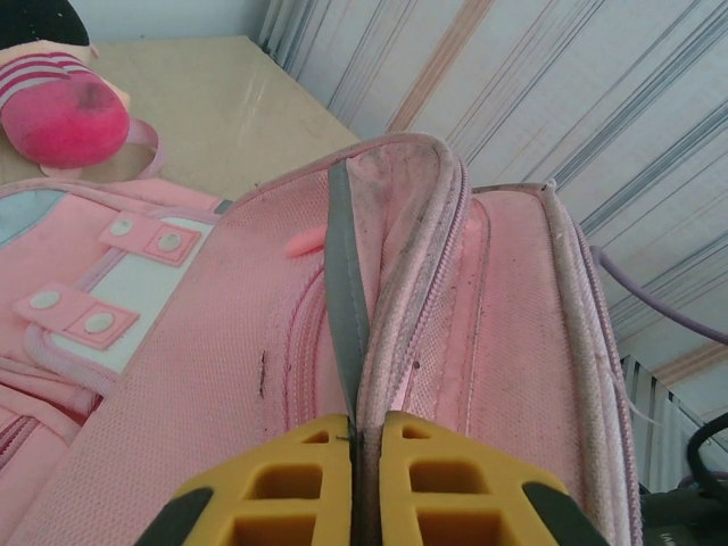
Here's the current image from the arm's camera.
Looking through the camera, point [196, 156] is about 46.3 centimetres away.
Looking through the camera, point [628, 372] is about 60.8 centimetres away.
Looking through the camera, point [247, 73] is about 60.8 centimetres away.
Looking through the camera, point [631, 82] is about 49.4 centimetres away.
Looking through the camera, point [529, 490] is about 6.1 centimetres away.
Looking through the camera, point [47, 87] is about 32.9 centimetres away.
